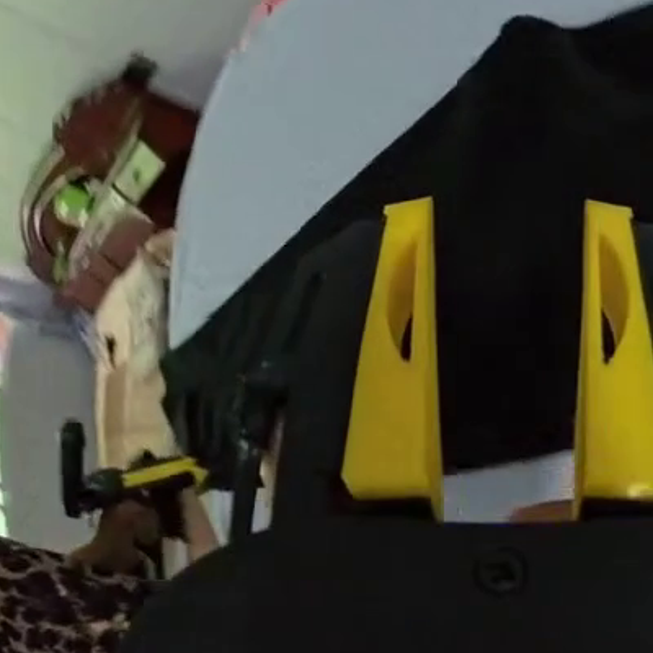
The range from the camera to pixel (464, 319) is 16.1in.
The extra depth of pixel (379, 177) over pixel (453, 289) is 4.0in.
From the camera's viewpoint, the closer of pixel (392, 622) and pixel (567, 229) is pixel (392, 622).
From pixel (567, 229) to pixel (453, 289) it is 5.1in.
